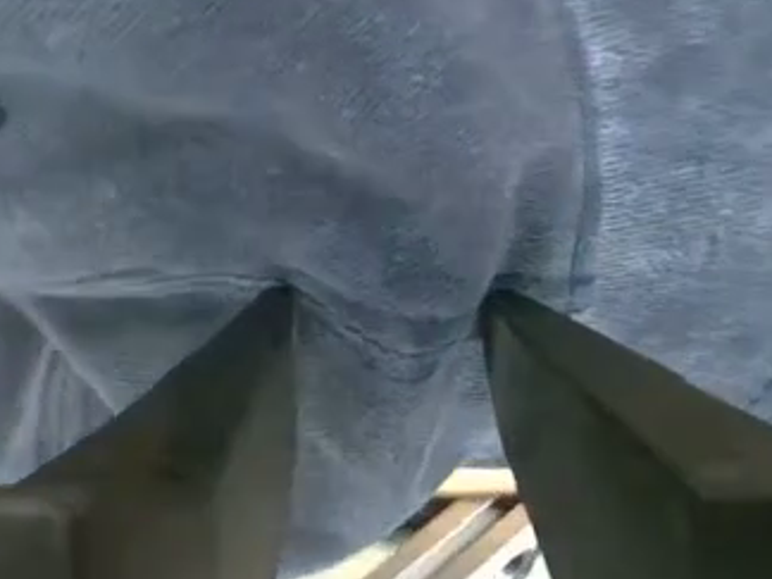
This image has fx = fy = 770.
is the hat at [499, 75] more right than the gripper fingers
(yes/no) Yes.
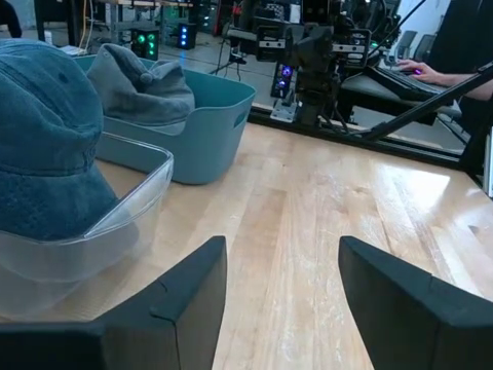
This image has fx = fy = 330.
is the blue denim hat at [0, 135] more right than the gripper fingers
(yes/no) No.
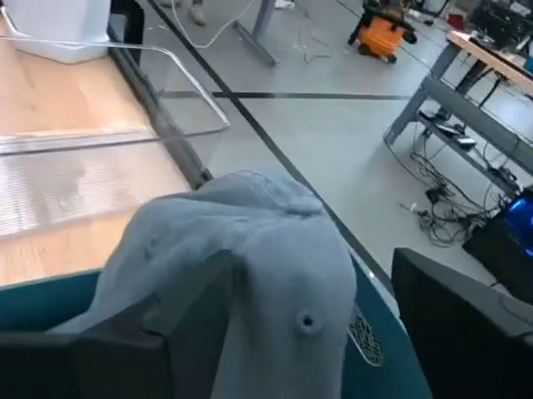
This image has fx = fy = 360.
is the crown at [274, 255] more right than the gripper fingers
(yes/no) No.
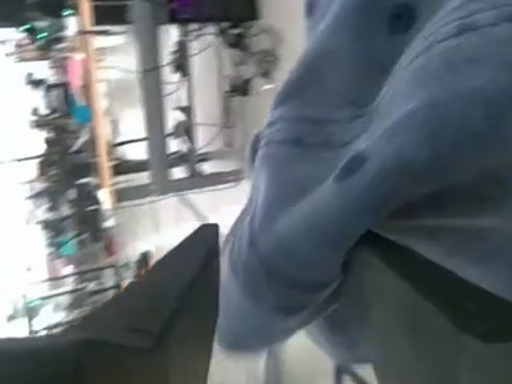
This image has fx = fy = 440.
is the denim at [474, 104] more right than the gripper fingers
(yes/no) Yes.
